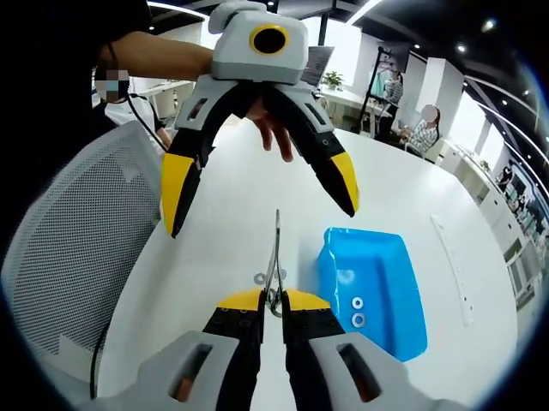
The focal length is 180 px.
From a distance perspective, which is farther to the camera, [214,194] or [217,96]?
[214,194]

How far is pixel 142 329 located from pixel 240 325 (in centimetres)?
17.8

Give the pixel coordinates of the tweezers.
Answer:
(274, 248)

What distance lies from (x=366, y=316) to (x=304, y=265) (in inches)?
4.29

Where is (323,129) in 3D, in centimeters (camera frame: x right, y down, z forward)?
(4.0, -6.6, 13.6)

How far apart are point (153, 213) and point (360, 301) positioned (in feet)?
1.125

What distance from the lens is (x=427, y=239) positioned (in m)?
0.283

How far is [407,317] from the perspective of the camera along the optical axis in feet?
0.486

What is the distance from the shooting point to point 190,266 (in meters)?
0.205

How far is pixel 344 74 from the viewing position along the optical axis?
2.896 metres

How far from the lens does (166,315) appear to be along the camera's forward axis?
154 mm

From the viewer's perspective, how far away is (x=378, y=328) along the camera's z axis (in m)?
0.164

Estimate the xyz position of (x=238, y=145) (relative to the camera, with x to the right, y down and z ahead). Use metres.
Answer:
(-0.099, -0.169, 0.449)

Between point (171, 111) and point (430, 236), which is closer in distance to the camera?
point (430, 236)

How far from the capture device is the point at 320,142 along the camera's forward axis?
132mm

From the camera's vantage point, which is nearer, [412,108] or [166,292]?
[166,292]

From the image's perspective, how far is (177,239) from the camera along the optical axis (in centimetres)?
23.1

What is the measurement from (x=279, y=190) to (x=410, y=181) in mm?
437

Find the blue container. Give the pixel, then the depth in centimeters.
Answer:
(386,274), 21.6 centimeters
